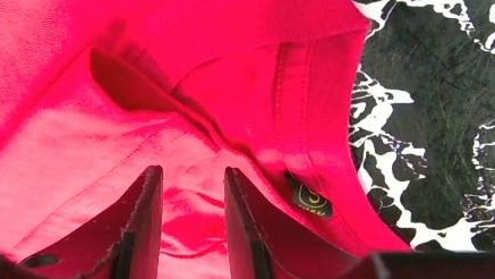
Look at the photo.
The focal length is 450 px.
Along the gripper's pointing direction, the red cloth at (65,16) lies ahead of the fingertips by 36 millimeters.
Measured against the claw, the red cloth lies left.
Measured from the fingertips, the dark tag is 51 millimeters away.
